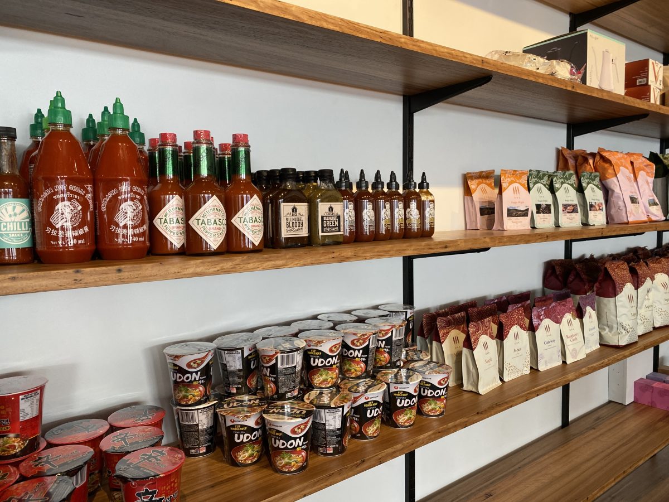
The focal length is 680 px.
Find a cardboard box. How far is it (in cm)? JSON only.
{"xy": [588, 56], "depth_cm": 183.4}
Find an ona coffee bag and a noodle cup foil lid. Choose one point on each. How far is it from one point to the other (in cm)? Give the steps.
Ona coffee bag: at (616, 305), depth ≈ 195.7 cm
Noodle cup foil lid: at (150, 462), depth ≈ 102.8 cm
Difference in the image plane ≈ 109.9 cm
Depth difference = 195.7 - 102.8 = 92.9 cm
Straight-line distance = √(difference in the image plane² + depth difference²) = √(109.9² + 92.9²) = 143.9 cm
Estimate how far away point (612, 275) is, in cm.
199.1
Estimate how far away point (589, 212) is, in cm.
194.7
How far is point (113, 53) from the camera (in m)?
1.20
